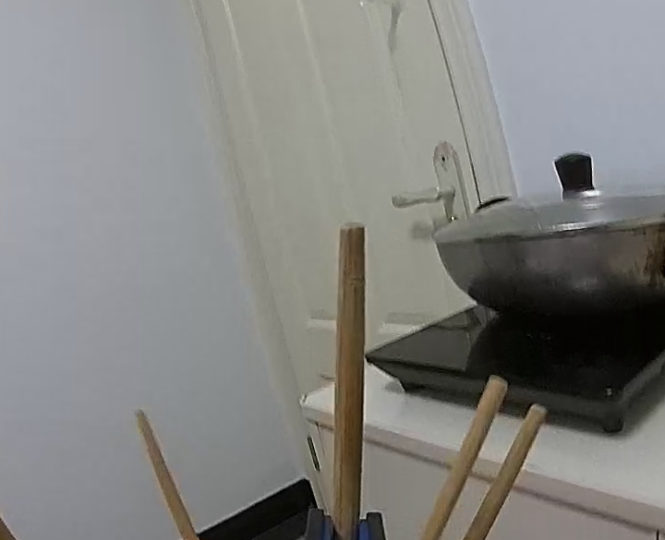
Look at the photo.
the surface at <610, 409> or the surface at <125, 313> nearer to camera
the surface at <610, 409>
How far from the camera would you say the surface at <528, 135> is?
84.0 centimetres
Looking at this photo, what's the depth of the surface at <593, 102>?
73.1 centimetres
